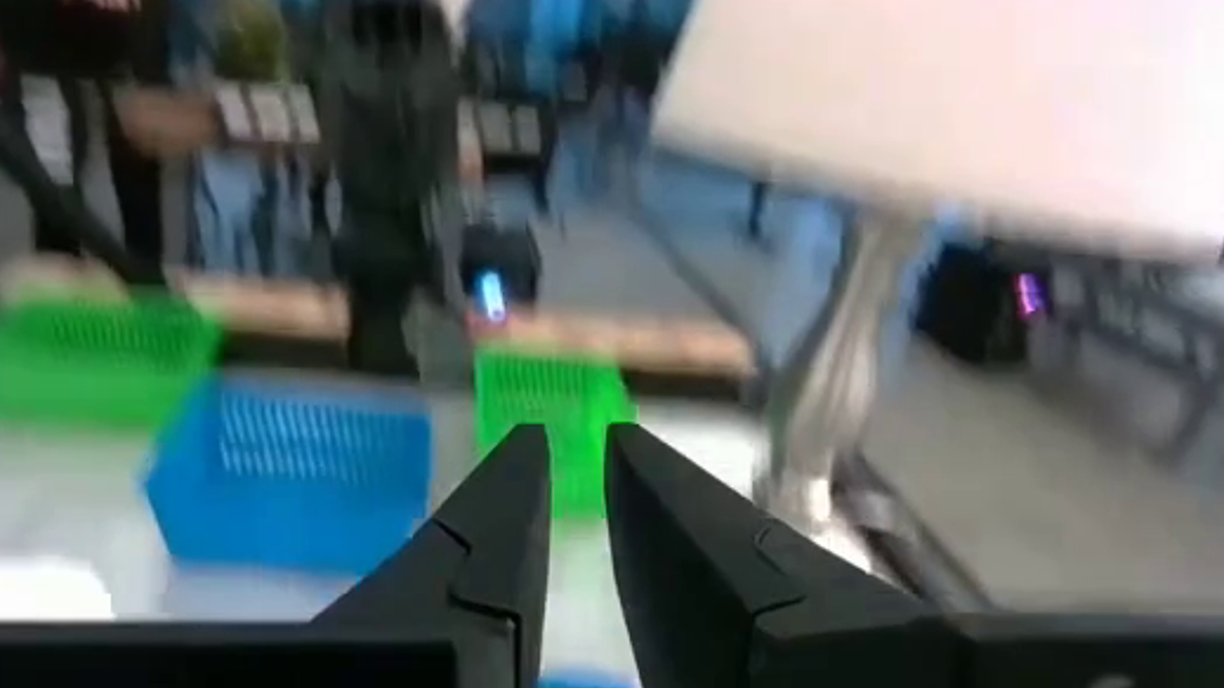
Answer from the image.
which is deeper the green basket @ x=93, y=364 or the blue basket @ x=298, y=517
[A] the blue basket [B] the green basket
[B]
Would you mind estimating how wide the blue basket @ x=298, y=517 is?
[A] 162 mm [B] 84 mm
[A]
